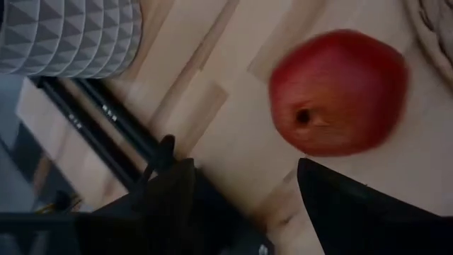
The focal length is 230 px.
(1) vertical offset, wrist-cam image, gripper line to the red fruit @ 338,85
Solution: Estimate: 33 millimetres up.
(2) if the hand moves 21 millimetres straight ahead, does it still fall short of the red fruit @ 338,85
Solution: yep
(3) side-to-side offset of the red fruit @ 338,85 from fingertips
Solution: Probably 58 millimetres right.
